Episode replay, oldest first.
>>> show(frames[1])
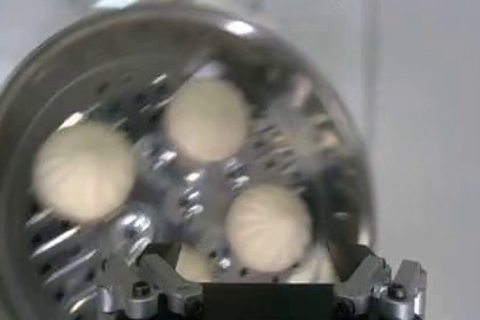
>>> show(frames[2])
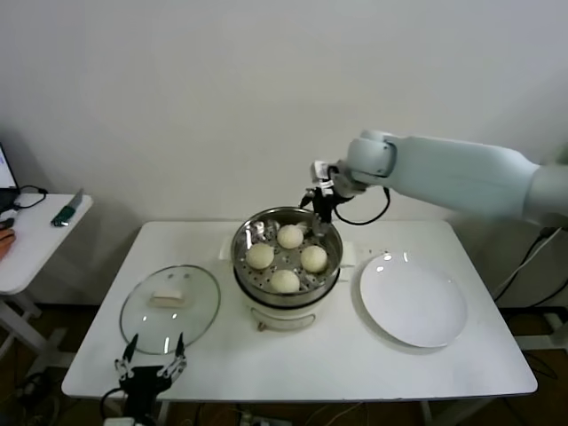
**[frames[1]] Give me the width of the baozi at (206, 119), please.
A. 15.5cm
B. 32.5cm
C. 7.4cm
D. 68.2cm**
C. 7.4cm

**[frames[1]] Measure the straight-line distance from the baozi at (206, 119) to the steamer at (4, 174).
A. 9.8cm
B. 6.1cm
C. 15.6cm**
C. 15.6cm

